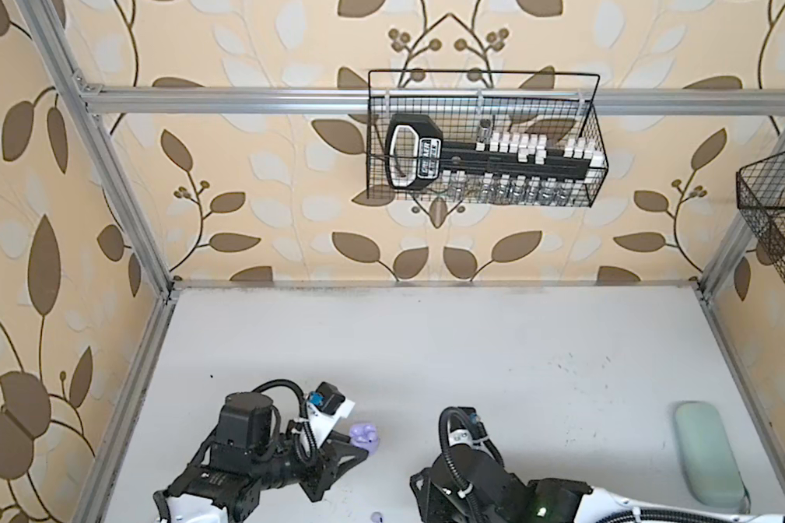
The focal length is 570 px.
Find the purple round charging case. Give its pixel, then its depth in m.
(364, 434), 0.820 m
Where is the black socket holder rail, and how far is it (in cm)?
(524, 168), 84.0 cm
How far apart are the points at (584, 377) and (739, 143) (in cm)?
48.8
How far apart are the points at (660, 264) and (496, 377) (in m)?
0.451
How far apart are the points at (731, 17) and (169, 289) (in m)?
1.140
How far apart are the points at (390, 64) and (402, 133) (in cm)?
17.9
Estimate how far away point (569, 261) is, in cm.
121.7
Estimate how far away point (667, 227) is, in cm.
115.2
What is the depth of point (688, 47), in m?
0.879
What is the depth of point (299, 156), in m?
1.028
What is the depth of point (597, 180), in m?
0.859
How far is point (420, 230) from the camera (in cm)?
115.4
